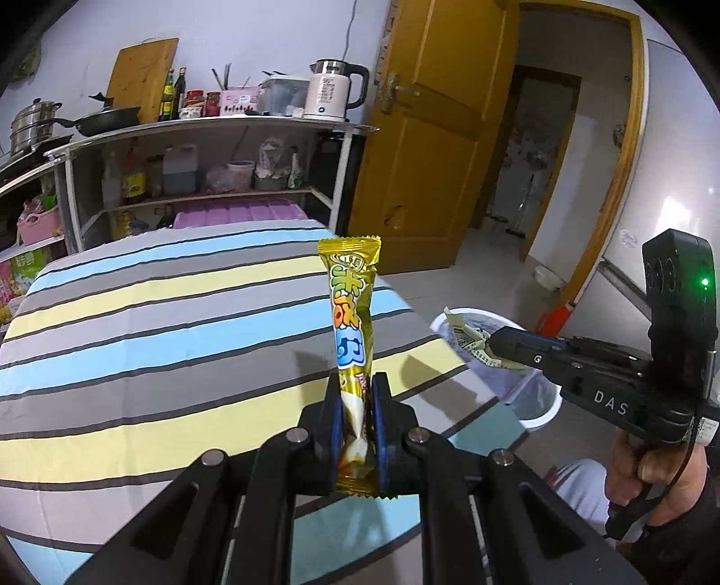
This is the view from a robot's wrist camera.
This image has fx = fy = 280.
<question>Estimate the camera's range to pixel <389, 473>.</question>
<answer>In this image, the depth of pixel <389, 473> is roughly 0.068m.</answer>
<question>For this image, is pixel <309, 198> less than 0.6m away from the camera? Return a boolean.</question>
<answer>False</answer>
<question>How far is pixel <399, 379> away from pixel <389, 473>?</question>
<answer>The distance separating pixel <399, 379> and pixel <389, 473> is roughly 0.191m.</answer>
<question>Is the distance from the camera to pixel <399, 379> greater than the distance to pixel <372, 104>? Return a boolean.</question>
<answer>False</answer>
<question>Estimate the camera's range to pixel <557, 123>.</question>
<answer>From where the picture was taken, pixel <557, 123> is about 1.987m away.</answer>
<question>Need the farther of pixel <162, 209> and pixel <560, 399> from the camera.</question>
<answer>Comparing pixel <162, 209> with pixel <560, 399>, the object at greater depth is pixel <162, 209>.</answer>
<question>Between pixel <162, 209> and pixel <557, 123>, how far is it?</question>
<answer>The estimated distance from pixel <162, 209> to pixel <557, 123> is 3.731m.</answer>
<question>Pixel <309, 198> is how far from pixel <560, 399>?</question>
<answer>The actual distance between pixel <560, 399> and pixel <309, 198> is close to 1.299m.</answer>
